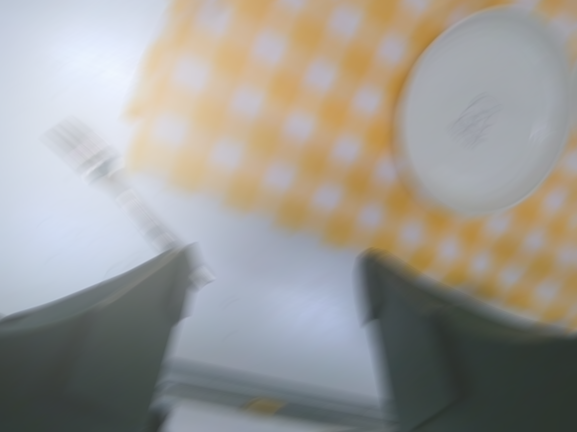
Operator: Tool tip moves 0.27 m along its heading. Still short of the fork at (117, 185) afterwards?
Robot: No.
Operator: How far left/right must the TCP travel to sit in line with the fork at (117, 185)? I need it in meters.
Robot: 0.149 m to the left.
